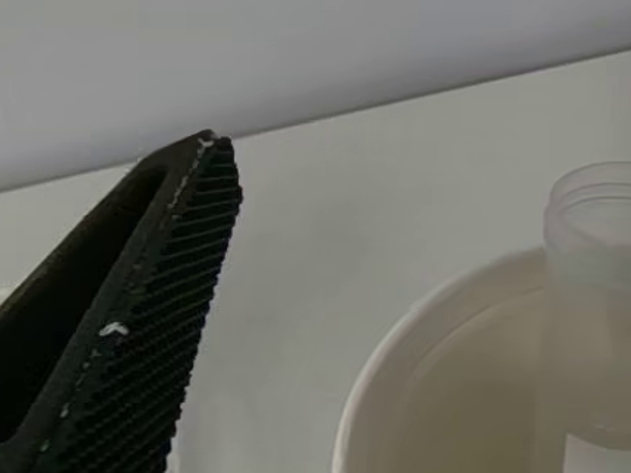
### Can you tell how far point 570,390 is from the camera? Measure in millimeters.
156

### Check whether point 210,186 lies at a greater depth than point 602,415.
no

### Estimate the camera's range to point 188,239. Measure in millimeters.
116

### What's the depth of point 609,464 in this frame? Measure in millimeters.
145

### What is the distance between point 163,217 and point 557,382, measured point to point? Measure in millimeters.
78

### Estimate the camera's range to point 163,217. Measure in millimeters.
111

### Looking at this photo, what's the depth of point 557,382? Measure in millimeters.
158

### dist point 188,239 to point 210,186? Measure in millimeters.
10

